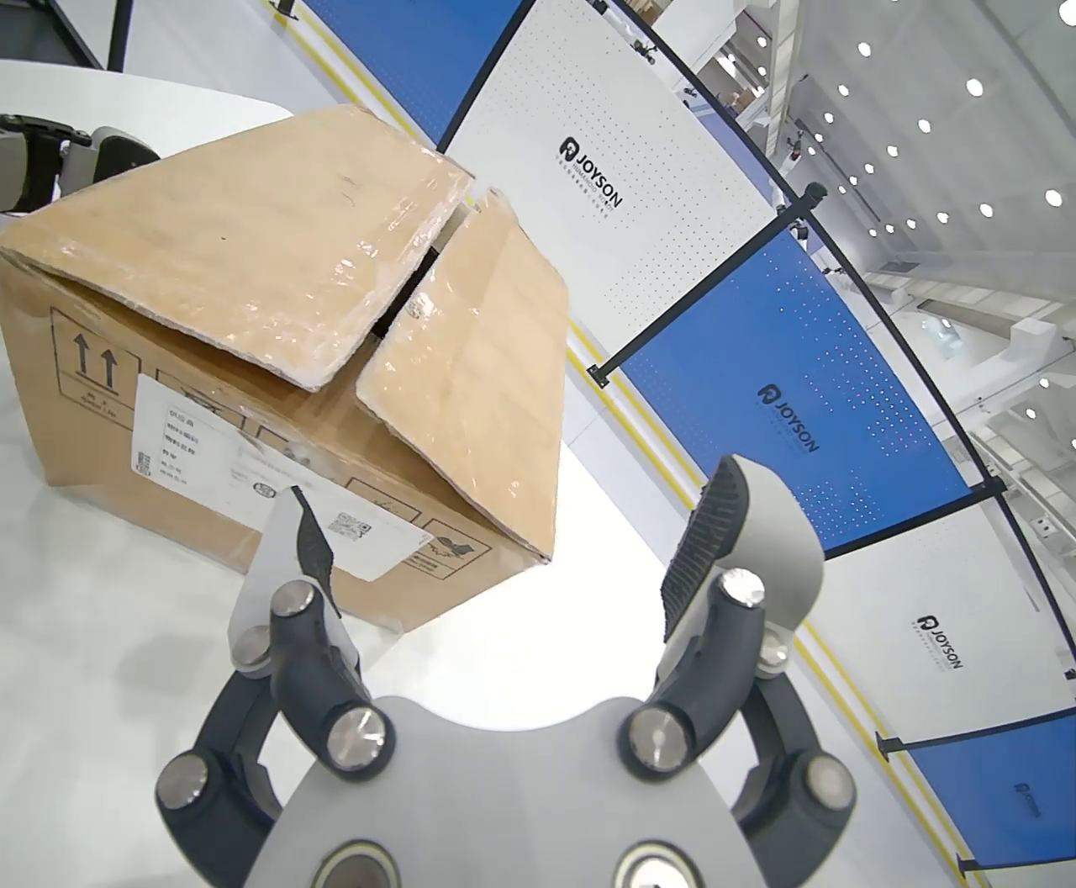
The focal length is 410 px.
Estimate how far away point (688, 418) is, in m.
2.17
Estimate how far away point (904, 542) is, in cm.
192.3
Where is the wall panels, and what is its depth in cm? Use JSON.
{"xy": [588, 109], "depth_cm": 176.4}
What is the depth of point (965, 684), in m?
2.01
